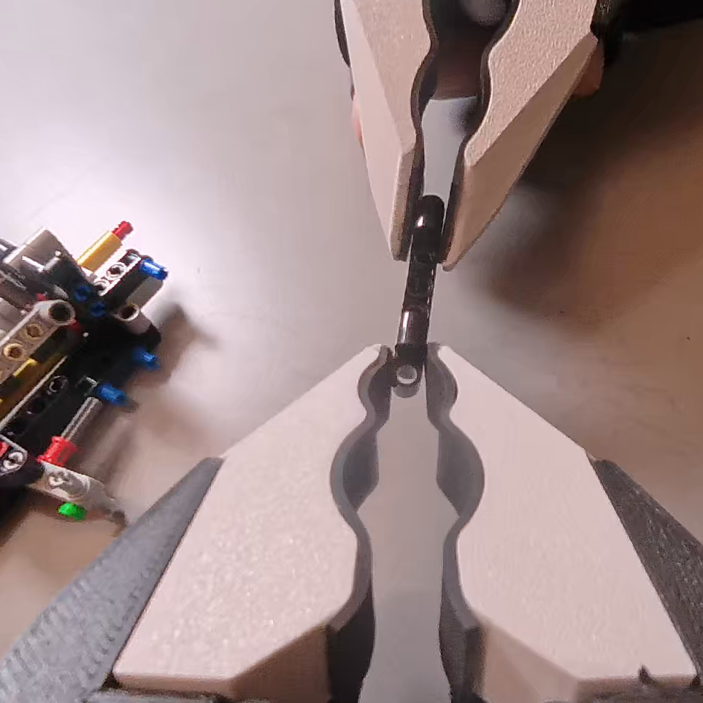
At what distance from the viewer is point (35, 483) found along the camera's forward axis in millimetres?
176

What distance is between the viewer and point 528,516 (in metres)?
0.081

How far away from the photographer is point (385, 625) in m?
0.151

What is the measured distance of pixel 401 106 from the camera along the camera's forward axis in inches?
5.84

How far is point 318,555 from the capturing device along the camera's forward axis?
77 mm

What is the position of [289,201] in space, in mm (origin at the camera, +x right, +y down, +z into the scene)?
(-23, -58, 245)

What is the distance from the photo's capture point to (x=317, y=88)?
0.922 ft

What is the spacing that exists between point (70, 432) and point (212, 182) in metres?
0.123

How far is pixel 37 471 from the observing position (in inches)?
6.90

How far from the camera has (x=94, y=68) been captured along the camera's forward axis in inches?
12.62

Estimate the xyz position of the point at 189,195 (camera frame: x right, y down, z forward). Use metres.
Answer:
(-0.064, -0.062, 0.258)

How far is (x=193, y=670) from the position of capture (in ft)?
0.208

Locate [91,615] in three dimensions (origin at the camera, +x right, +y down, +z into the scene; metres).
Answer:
(-0.031, 0.032, 0.071)
